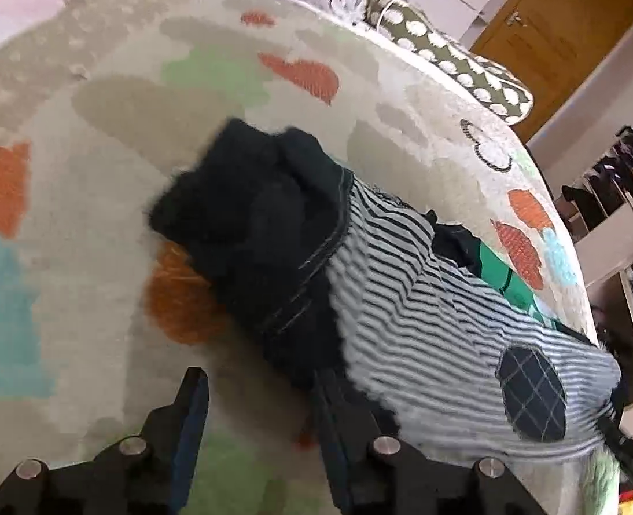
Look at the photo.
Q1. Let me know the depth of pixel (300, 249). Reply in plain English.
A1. The camera is separated from pixel (300, 249) by 161 millimeters.

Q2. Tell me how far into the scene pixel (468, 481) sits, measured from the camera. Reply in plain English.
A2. In camera coordinates, pixel (468, 481) has a depth of 69 millimeters.

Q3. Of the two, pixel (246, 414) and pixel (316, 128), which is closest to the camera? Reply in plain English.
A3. Weighing pixel (246, 414) against pixel (316, 128) for camera distance, the nearer is pixel (246, 414).

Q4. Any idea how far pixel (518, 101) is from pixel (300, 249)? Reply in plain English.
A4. The actual distance between pixel (518, 101) and pixel (300, 249) is close to 772 millimeters.

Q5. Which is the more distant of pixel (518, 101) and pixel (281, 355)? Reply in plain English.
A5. Between pixel (518, 101) and pixel (281, 355), the greater distance from the camera belongs to pixel (518, 101).

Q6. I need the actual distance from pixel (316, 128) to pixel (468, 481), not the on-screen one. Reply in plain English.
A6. The actual distance between pixel (316, 128) and pixel (468, 481) is close to 274 millimeters.

